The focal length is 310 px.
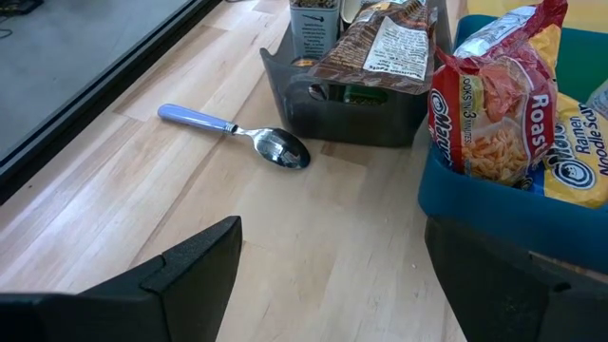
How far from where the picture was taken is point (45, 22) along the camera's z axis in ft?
6.915

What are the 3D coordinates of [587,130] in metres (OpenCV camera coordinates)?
(0.191, -0.029, 0.207)

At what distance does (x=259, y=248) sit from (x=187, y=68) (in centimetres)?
23.7

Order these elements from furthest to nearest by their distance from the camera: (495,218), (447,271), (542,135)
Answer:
(495,218) > (542,135) > (447,271)

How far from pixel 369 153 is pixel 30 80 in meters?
2.284

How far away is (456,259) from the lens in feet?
0.288

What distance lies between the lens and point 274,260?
0.217 metres

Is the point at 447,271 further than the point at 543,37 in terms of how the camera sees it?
No

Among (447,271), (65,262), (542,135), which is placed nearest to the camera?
(447,271)

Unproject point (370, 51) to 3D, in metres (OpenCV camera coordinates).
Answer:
(0.045, -0.085, 0.213)

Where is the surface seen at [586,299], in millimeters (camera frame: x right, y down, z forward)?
(49, 22, 53)

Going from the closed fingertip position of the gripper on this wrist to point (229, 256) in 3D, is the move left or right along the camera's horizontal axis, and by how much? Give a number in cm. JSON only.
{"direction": "left", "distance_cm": 3.4}

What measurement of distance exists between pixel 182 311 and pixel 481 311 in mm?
73

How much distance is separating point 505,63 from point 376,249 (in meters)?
0.138

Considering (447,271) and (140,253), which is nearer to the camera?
(447,271)

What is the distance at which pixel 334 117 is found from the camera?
0.247 metres

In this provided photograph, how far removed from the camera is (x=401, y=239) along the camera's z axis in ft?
0.729

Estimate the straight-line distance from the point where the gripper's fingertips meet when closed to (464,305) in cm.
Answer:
4.5

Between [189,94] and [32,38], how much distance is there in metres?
2.501

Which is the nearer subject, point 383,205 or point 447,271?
point 447,271

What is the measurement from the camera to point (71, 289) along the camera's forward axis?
0.692 ft

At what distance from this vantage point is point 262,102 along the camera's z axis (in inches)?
12.30

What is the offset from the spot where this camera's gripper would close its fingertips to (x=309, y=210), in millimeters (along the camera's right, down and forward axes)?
(-8, 9, 130)

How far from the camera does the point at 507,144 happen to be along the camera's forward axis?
0.163 m

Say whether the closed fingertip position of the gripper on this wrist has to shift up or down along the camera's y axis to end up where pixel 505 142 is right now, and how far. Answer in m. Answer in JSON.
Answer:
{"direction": "up", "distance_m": 0.036}

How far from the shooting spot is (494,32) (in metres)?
0.175

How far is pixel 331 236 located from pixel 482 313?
0.151 m
